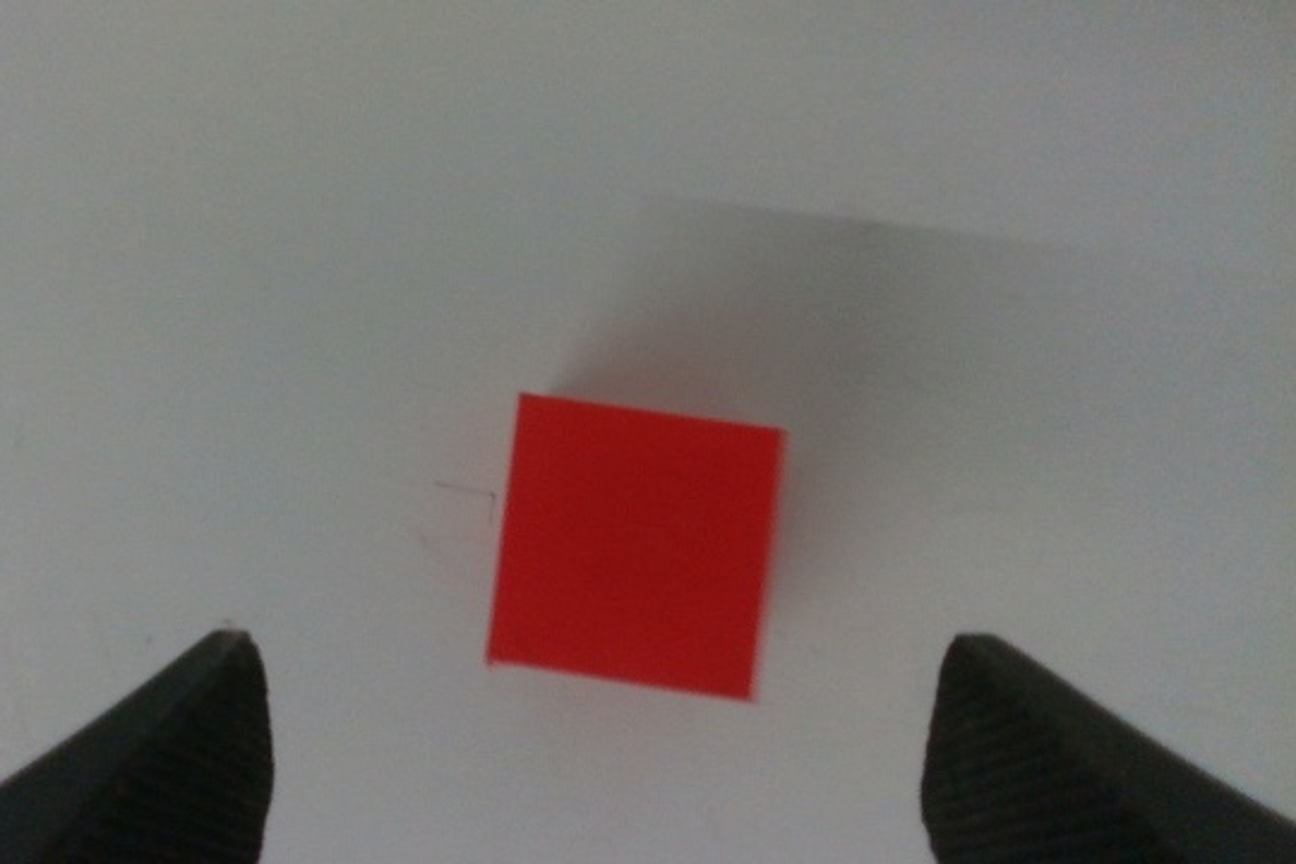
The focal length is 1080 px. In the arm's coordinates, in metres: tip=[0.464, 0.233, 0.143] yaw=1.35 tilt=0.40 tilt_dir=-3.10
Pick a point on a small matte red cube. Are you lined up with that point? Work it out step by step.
Small matte red cube: pixel (639, 512)
Going straight down, the gripper lands at: (622, 615)
Gap right in the image ~ 0.003 m
Gap up in the image ~ 0.020 m
Image right, in the arm's axes = (cos(yaw), sin(yaw)) = (cos(1.35), sin(1.35)) = (0.219, 0.976)
Image up, in the arm's axes = (-sin(yaw), cos(yaw)) = (-0.976, 0.219)
Move = gap right * image right + gap up * image up = 0.003 * (0.219, 0.976) + 0.020 * (-0.976, 0.219) = (-0.019, 0.007) m
Target = tip + move = (0.464, 0.233) + (-0.019, 0.007) = (0.445, 0.240) m
Length of the move = sqrt((-0.019)**2 + 0.007**2) = 0.02025 m
Lined up (within 0.02 m)? 0.02025 >= 0.02, so no
